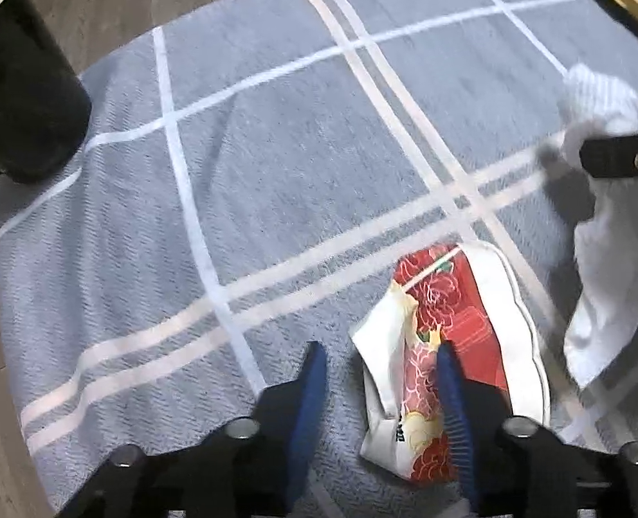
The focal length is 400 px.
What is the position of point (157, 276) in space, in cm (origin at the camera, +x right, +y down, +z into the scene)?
(-7.7, 0.8, 17.6)

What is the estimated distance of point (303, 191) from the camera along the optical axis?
0.189m

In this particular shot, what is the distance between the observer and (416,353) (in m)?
0.131

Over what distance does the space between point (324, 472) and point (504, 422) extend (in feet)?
0.300

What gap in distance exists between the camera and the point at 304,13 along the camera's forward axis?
9.30 inches

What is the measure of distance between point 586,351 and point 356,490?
0.106 meters

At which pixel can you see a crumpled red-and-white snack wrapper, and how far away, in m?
[471, 314], 0.140 m

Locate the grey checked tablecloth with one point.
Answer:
(258, 147)

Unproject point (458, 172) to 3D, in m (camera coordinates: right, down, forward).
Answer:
(0.069, -0.044, 0.187)

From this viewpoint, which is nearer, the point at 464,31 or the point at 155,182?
the point at 155,182

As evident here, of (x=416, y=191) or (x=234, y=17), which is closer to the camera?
(x=416, y=191)

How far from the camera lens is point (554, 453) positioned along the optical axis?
6.1 cm

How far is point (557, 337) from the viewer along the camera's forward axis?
0.152 metres

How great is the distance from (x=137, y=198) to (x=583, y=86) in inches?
8.89

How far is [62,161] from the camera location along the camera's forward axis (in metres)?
0.206

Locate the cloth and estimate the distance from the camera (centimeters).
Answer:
(611, 274), 12.7 centimeters

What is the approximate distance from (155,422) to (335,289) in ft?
0.328

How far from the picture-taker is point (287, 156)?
0.646ft

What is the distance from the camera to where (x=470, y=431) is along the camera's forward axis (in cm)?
7.7

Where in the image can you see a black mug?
(0,89)

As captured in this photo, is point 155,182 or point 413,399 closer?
point 413,399
